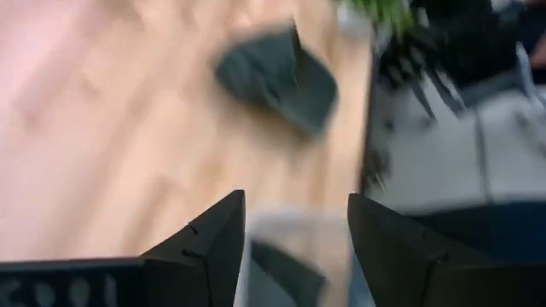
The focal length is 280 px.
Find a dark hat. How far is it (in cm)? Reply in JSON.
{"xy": [270, 72], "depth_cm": 46.0}
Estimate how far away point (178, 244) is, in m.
0.065
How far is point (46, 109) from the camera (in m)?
0.351
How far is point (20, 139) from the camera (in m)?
0.328
